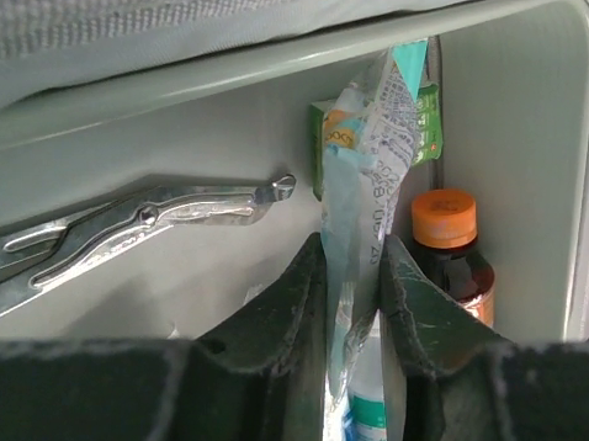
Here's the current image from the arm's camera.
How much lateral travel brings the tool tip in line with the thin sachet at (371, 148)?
right by 0.4 cm
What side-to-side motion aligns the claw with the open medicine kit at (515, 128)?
right by 6.7 cm
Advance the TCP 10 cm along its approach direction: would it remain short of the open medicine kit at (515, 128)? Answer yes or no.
no
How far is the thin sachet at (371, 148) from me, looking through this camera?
around 11.6 cm
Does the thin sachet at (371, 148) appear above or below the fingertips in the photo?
above
